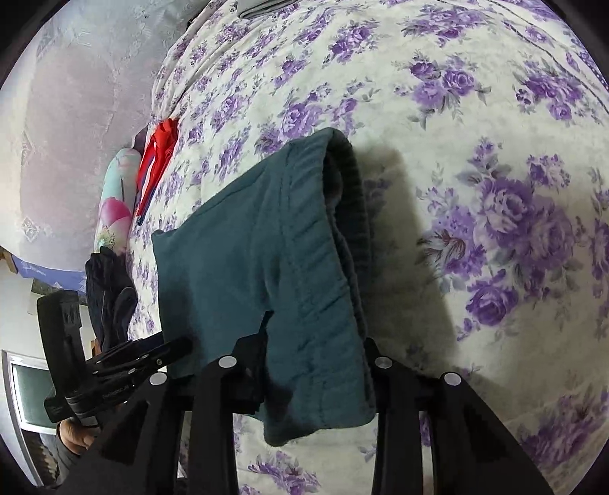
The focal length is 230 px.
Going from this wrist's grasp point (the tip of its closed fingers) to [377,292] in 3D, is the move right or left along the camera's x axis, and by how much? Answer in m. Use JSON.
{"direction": "right", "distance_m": 0.030}

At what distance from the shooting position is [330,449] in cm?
9.6

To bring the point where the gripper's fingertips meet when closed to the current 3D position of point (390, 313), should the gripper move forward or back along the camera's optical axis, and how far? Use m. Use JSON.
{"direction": "back", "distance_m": 0.036}

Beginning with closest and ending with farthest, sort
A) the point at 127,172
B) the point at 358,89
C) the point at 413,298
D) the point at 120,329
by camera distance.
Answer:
the point at 413,298, the point at 358,89, the point at 120,329, the point at 127,172

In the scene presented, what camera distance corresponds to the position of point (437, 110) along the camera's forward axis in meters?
0.088

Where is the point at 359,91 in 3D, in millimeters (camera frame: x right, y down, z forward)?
(35, -108, 120)

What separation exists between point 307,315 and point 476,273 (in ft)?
0.219

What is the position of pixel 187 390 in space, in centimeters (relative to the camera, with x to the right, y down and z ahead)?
(-4.2, 4.7, 6.6)

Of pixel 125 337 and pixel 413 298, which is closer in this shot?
pixel 413 298

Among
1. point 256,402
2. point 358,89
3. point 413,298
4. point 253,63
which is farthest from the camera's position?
point 253,63

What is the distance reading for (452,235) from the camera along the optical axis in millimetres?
81

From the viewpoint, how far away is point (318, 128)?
13.8 cm

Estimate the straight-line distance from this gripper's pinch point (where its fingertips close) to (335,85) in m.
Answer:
0.163

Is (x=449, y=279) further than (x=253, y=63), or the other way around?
(x=253, y=63)

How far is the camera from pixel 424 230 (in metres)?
0.089

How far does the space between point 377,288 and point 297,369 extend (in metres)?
0.048

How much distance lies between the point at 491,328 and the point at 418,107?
11.0 cm

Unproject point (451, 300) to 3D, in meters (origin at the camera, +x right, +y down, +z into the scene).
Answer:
(0.056, 0.016, 0.077)

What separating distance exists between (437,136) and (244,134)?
18.0 cm

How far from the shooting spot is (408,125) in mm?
98

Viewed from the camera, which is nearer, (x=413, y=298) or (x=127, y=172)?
(x=413, y=298)

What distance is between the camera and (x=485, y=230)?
7.1 cm

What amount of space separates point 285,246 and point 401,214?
53 mm

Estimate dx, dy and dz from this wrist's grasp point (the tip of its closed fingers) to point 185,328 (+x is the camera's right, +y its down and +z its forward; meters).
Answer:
(-0.109, 0.026, 0.057)

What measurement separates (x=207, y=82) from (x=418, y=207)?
1.605 ft

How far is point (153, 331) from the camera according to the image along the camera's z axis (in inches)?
12.50

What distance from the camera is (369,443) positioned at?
8.5 centimetres
